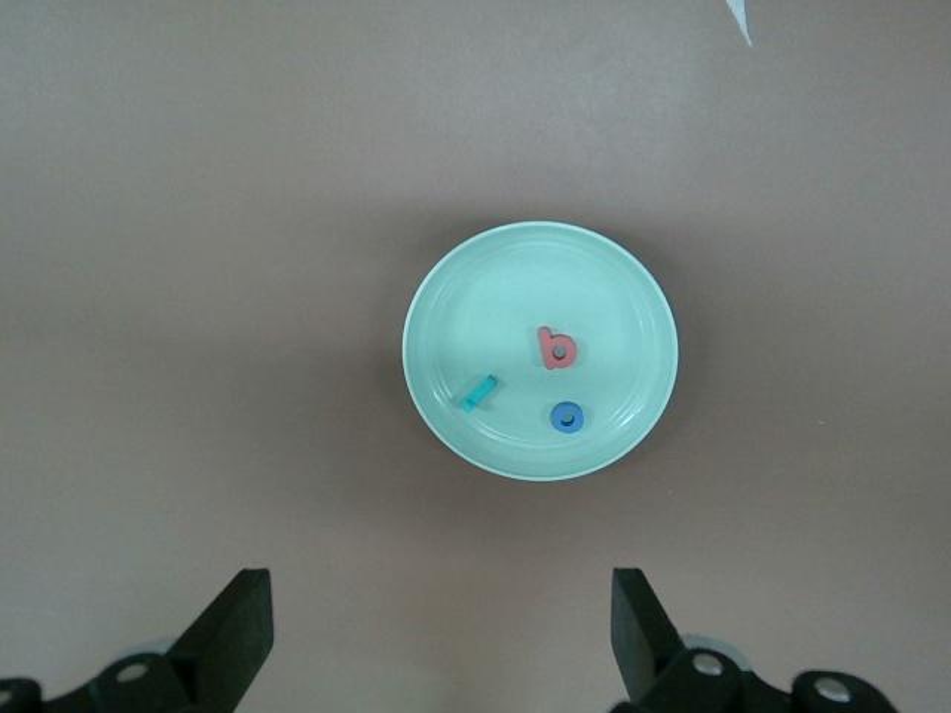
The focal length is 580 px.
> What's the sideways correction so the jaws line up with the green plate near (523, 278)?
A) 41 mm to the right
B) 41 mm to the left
A)
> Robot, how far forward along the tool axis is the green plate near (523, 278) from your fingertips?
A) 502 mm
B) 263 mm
B)
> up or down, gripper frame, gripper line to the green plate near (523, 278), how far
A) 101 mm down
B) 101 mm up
B)
